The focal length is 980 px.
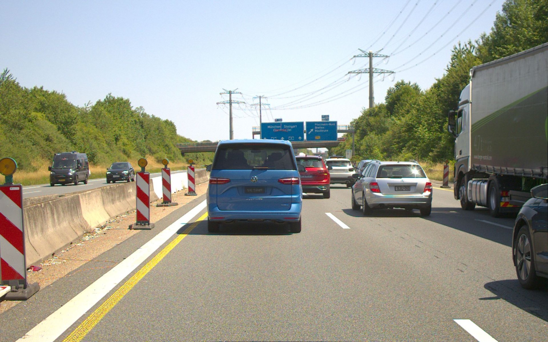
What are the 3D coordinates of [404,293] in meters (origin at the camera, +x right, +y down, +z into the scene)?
(1.48, 1.41, 10.92)

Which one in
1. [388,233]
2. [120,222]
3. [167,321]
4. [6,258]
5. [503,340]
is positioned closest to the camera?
[503,340]

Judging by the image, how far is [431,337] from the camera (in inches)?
328

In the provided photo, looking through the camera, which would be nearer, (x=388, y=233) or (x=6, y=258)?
(x=6, y=258)

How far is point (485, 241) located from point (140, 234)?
6.55 m

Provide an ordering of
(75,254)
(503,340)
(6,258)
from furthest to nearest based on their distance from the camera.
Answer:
(75,254) > (6,258) > (503,340)

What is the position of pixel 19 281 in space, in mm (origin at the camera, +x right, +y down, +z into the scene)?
(-2721, 1222, 10547)

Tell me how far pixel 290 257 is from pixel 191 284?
3472mm

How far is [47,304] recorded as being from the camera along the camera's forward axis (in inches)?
401

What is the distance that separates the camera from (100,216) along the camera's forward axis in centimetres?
2109

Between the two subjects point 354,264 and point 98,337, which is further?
point 354,264

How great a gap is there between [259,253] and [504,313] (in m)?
6.45

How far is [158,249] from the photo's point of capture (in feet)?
52.5

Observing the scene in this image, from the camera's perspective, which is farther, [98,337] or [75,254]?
[75,254]

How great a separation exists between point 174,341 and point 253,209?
1075 centimetres

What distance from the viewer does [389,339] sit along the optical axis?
26.9ft

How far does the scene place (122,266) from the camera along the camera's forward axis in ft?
44.8

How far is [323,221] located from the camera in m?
23.1

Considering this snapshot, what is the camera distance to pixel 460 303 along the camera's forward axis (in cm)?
1022

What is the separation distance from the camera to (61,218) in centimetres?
1618

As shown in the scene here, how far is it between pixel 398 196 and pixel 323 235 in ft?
20.0

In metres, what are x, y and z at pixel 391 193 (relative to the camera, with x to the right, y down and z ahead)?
(3.02, 0.65, 24.67)

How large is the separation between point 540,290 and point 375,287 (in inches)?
74.3
